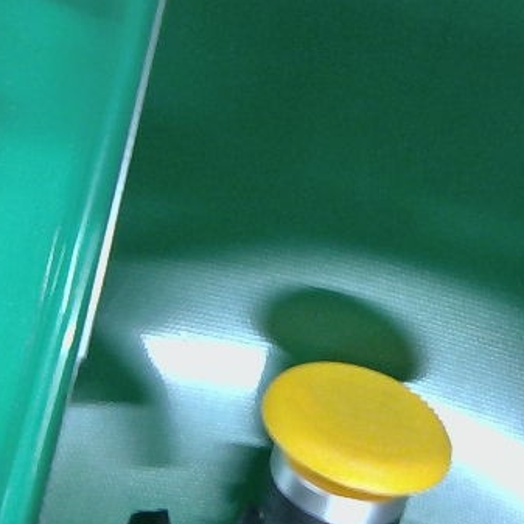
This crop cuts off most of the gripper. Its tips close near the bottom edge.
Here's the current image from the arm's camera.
Q: Relative to the gripper's current aim, how far over and up or down is the yellow-capped button? Answer in a sentence.
A: The in-plane displacement between the gripper axis and the yellow-capped button amounts to 7 millimetres left and 26 millimetres up.
